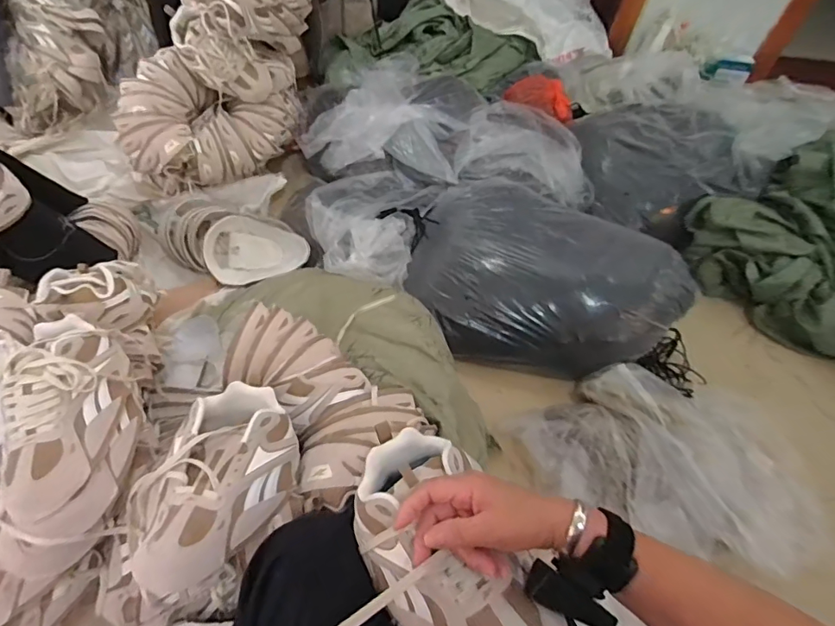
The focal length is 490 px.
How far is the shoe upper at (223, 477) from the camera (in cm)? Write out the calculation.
Opposite edges: (276, 397), (140, 588)
Physical size ≈ 27.4 cm
Size in pixels = √((276 − 140)² + (588 − 397)²) = 234 px
Depth = focal length × physical size ÷ size in pixels = 490 × 27.4 ÷ 234 = 57.4 cm
